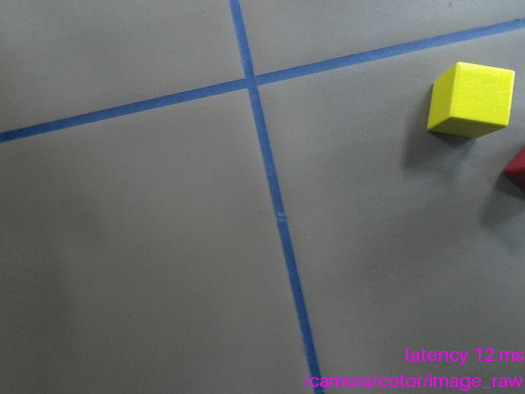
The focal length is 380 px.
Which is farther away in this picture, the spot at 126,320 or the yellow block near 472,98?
the spot at 126,320
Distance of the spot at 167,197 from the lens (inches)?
Roughly 14.7 inches from the viewpoint.
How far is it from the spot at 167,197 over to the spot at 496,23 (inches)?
roughly 14.3 inches
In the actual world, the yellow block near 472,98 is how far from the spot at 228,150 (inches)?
Best guess: 8.6 inches.
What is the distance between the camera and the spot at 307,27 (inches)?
The camera is 14.7 inches from the spot at 307,27.
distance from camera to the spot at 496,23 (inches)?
Depth: 14.5 inches.
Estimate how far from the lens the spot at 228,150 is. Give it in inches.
It's 14.7 inches away.
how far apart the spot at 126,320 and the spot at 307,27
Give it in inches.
About 13.3 inches, straight-line.
